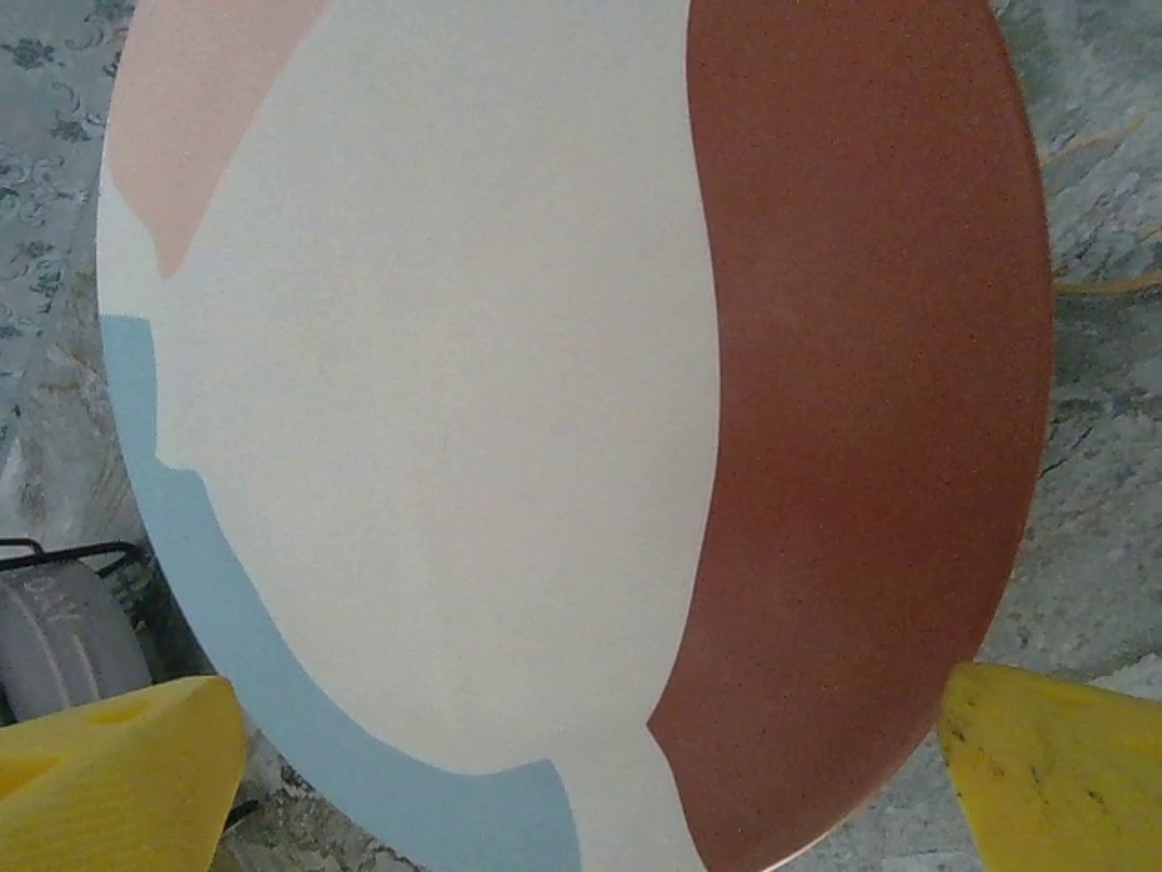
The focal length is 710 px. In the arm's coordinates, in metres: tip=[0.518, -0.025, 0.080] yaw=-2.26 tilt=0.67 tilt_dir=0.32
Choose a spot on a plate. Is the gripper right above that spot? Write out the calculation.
Plate: at (578, 355)
Where the gripper would land: (722, 609)
Gap right in the image: about -0.030 m
Gap up in the image: about 0.046 m
Image right, in the arm's axes = (cos(yaw), sin(yaw)) = (cos(-2.26), sin(-2.26)) = (-0.636, -0.772)
Image up, in the arm's axes = (-sin(yaw), cos(yaw)) = (0.772, -0.636)
Move = gap right * image right + gap up * image up = -0.030 * (-0.636, -0.772) + 0.046 * (0.772, -0.636) = (0.055, -0.006) m
Goal = tip + move = (0.518, -0.025) + (0.055, -0.006) = (0.573, -0.031) m
Distance to move = sqrt(0.055^2 + (-0.006)^2) = 0.055 m
Lined up (within 0.02 m)? 0.055 >= 0.02, so no
